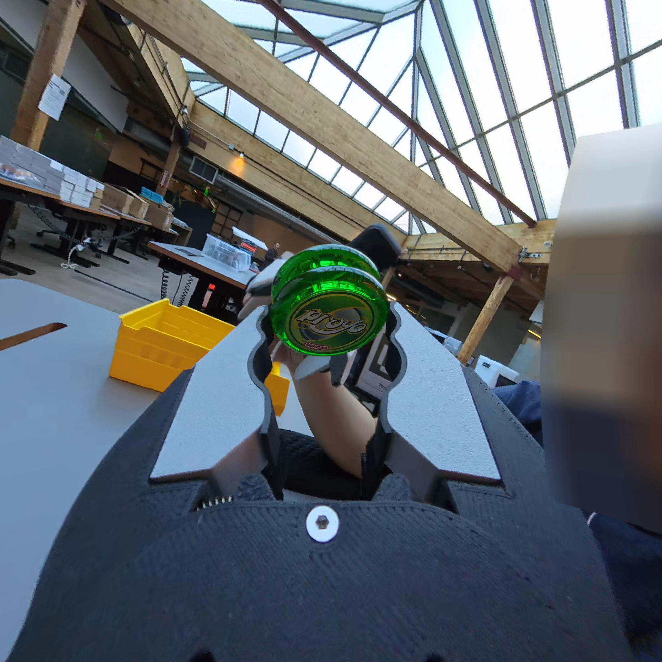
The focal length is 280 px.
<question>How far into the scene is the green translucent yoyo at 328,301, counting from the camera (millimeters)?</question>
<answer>121</answer>
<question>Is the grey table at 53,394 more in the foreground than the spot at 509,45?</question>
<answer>Yes</answer>
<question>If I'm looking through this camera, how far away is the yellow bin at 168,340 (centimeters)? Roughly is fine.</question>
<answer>44</answer>
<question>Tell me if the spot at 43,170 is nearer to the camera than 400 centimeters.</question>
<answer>Yes</answer>
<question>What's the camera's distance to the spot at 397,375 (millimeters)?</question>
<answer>95</answer>
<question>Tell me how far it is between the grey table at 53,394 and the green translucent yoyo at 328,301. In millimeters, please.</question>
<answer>438</answer>
